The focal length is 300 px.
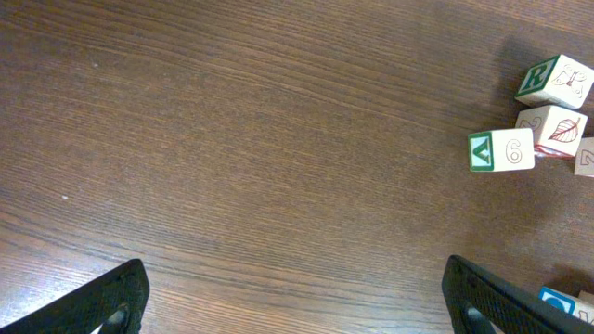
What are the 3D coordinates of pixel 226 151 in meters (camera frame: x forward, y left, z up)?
(0.242, 0.057, 0.013)

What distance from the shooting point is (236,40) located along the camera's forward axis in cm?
24.4

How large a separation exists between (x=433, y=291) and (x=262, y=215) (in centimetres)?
15.4

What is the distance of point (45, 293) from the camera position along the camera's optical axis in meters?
0.237

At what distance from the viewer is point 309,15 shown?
24.6 cm

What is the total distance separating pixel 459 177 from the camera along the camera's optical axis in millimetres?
247

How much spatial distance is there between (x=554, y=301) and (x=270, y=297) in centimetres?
22.3

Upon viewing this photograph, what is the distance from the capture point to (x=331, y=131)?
0.245 m

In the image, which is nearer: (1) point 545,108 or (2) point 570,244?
(1) point 545,108

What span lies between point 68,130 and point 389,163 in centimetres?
26.0

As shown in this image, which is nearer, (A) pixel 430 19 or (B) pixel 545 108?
(B) pixel 545 108

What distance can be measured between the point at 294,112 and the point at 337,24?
0.081 metres

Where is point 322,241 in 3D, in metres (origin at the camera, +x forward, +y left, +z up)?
(0.244, -0.020, -0.060)

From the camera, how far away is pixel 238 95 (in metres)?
0.243

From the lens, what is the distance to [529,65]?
0.820 ft

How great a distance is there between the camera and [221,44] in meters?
0.243

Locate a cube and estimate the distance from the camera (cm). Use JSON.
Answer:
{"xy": [501, 151], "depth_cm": 21.8}
